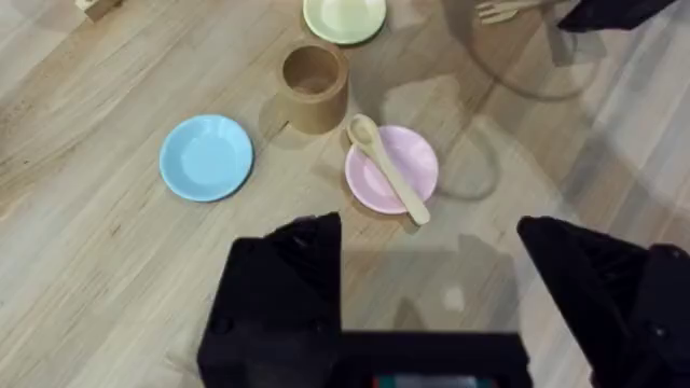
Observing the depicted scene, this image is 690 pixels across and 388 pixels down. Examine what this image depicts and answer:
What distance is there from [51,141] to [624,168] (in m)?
0.511

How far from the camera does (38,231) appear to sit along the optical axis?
330 mm

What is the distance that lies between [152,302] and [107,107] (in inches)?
7.26

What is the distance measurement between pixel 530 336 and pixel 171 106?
1.198ft

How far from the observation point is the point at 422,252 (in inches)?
12.85

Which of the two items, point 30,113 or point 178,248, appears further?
point 30,113

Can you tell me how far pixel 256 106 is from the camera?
36.1cm

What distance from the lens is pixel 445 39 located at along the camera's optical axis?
0.380 meters

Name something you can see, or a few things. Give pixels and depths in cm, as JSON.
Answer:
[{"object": "pink plate", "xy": [415, 156], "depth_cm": 34.1}, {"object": "brown wooden container", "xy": [314, 84], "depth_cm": 35.5}, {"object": "pale wooden spoon", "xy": [388, 167], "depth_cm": 33.2}]

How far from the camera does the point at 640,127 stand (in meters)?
0.356

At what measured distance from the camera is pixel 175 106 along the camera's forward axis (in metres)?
0.361

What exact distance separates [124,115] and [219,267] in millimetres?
168

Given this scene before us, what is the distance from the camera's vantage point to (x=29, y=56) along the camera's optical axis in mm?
374

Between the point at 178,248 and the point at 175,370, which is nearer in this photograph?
the point at 175,370

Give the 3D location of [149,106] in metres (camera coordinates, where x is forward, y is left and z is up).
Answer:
(0.361, 0.177, 0.084)

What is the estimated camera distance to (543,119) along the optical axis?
35.8cm

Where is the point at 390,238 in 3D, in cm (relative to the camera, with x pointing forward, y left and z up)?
(33.0, -4.1, -3.4)
